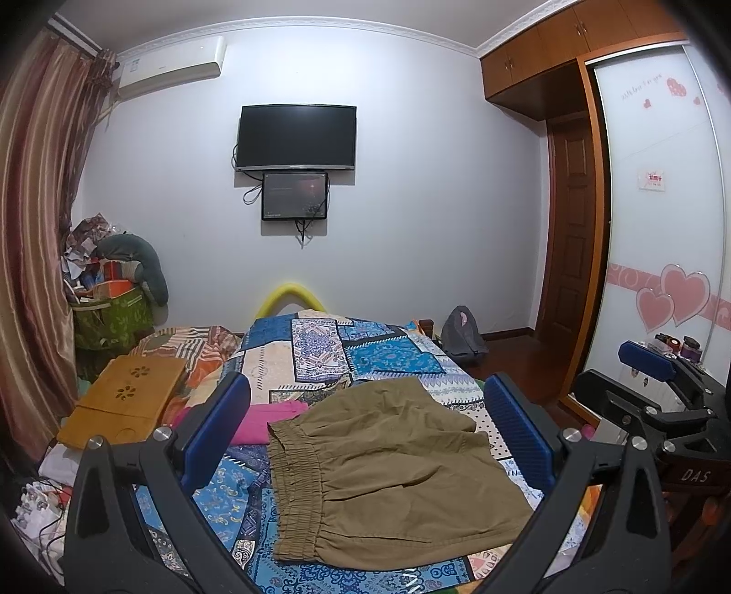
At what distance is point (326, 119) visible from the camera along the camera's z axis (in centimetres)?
147.3

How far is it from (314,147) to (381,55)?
36.61 inches

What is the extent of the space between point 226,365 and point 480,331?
202.0 centimetres

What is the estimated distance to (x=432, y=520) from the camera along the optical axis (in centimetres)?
25.1

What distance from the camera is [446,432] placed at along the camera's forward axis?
0.458 m

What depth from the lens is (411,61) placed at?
1514 mm

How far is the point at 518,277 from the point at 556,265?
378 mm

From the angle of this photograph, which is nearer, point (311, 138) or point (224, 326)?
point (311, 138)

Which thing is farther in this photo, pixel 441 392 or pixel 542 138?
pixel 542 138

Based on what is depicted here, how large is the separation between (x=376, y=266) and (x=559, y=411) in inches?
59.41

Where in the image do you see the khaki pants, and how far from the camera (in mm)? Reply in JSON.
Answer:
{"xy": [389, 471], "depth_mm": 350}

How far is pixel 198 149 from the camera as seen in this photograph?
137.4 cm

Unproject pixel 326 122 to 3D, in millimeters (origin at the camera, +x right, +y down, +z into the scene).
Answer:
(-245, -1058, 1478)

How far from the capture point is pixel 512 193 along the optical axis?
198.4cm

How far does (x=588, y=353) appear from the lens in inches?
45.73

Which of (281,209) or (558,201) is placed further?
(558,201)

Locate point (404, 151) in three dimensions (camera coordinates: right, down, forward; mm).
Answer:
(250, -957, 1701)

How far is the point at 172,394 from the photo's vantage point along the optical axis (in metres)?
0.673

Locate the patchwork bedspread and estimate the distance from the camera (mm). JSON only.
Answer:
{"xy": [366, 352], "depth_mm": 891}
